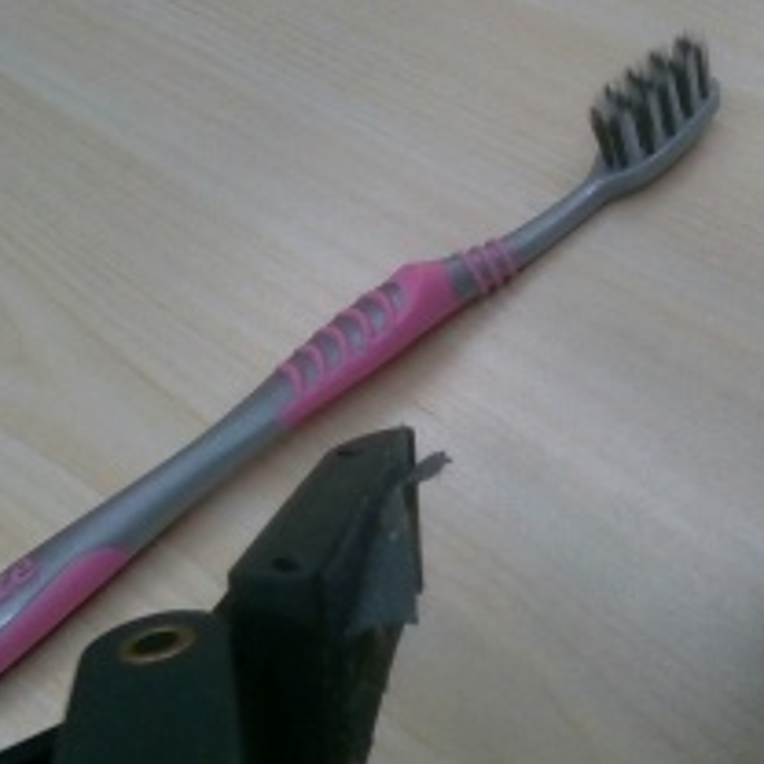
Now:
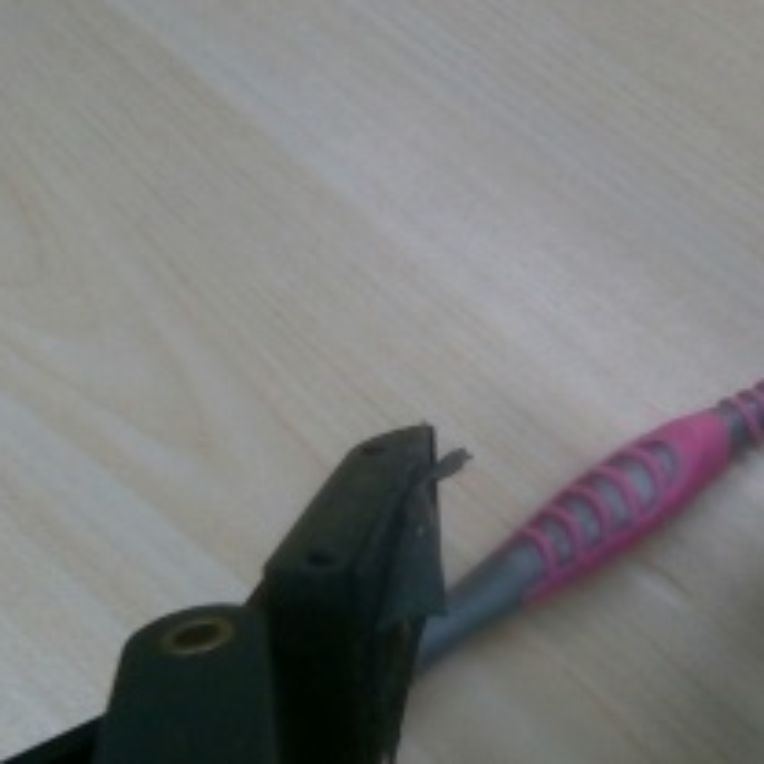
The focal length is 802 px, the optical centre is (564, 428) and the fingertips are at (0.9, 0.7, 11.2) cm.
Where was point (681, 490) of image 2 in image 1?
[410, 323]
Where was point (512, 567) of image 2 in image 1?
[270, 398]
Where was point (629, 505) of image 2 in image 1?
[365, 335]
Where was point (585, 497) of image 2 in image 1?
[330, 335]
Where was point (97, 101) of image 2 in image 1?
out of view
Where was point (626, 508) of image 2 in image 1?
[362, 339]
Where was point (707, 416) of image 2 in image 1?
[434, 265]
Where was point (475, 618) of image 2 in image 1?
[235, 444]
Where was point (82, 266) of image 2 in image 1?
out of view
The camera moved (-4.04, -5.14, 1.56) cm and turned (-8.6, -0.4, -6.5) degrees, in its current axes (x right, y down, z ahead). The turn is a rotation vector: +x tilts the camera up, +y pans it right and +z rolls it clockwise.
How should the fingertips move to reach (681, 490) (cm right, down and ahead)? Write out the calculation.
Match in image 1: (410, 323)
Lens distortion: small
Corrected for the turn = (410, 323) rotated by (8.6, 0.4, 6.5) degrees = (431, 180)
Shift in y = 180 - 490 = -310 px
Pixels from centre = 180 - 428 = -248 px
Depth = (focal length * move down - pixels from centre * move ahead) / shift = (802 * (-5.14) - (-248) * 1.56) / (-310) = (-4122.28 - (-386.88)) / (-310) = -3735.4 / (-310) = 12.0 cm
Right of the camera = (x - centre x) * depth / focal length = (681 - 564) * 12.0 / 802 = 1.8 cm
Down from the camera = (y - centre y) * depth / focal length = (490 - 428) * 12.0 / 802 = 0.9 cm
Offset = (right, down, depth) - fingertips = (1.8, 0.9, 12.0) - (0.9, 0.7, 11.2) = (0.9, 0.2, 0.8) cm
Is that point where the fingertips would close? maybe
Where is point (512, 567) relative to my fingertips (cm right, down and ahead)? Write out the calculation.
Match in image 1: (270, 398)
Lens distortion: small
Corrected for the turn = (270, 398) rotated by (8.6, 0.4, 6.5) degrees = (283, 243)
Shift in y = 243 - 567 = -324 px
Pixels from centre = 243 - 428 = -185 px
Depth = (focal length * move down - pixels from centre * move ahead) / shift = (802 * (-5.14) - (-185) * 1.56) / (-324) = (-4122.28 - (-288.6)) / (-324) = -3833.68 / (-324) = 11.8 cm
Right of the camera = (x - centre x) * depth / focal length = (512 - 564) * 11.8 / 802 = -0.8 cm
Down from the camera = (y - centre y) * depth / focal length = (567 - 428) * 11.8 / 802 = 2.0 cm
Offset = (right, down, depth) - fingertips = (-0.8, 2.0, 11.8) - (0.9, 0.7, 11.2) = (-1.7, 1.3, 0.6) cm
Is that point where the fingertips would close? maybe
